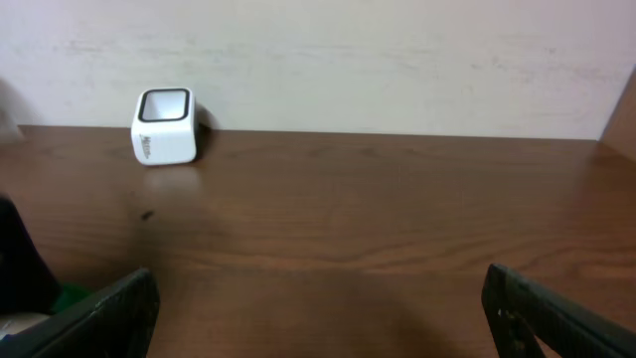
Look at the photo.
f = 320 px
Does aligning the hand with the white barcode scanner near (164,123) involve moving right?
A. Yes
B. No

B

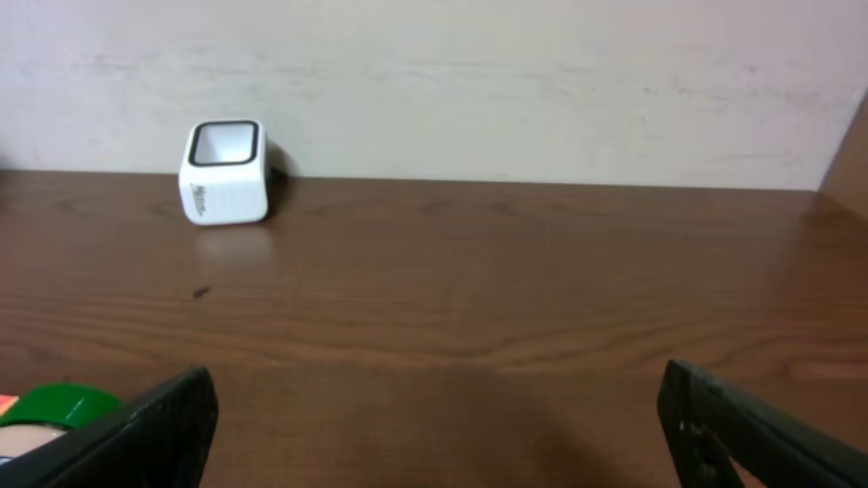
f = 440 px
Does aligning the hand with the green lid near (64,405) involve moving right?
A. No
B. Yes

A

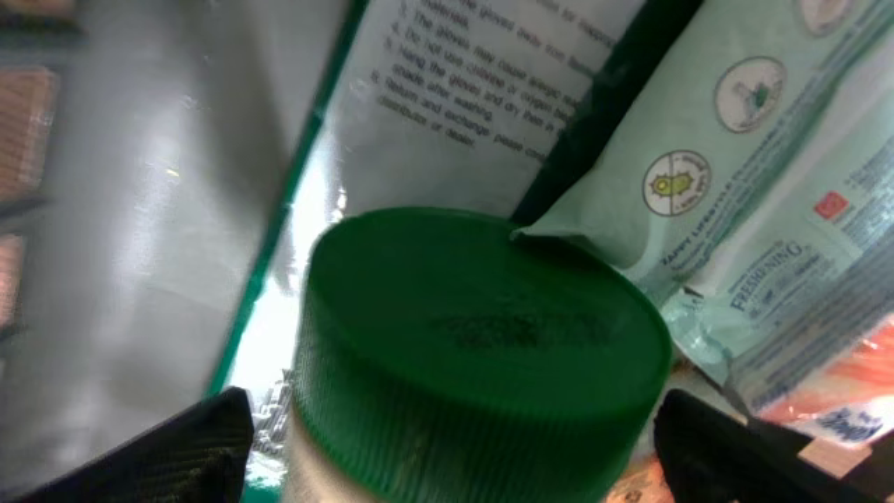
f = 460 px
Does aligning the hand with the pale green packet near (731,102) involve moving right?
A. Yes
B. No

A

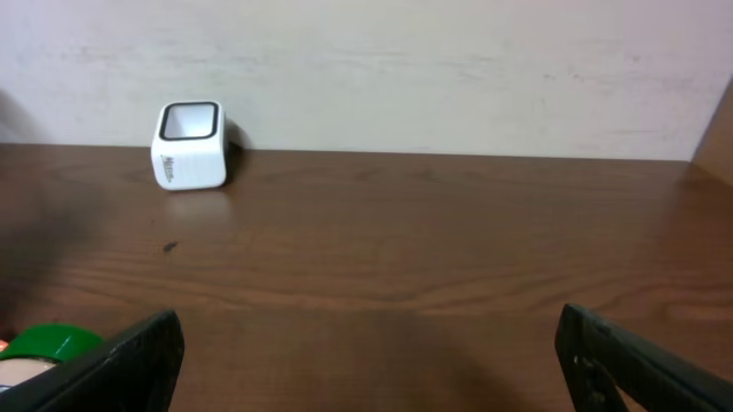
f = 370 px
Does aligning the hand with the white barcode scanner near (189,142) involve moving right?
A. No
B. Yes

A

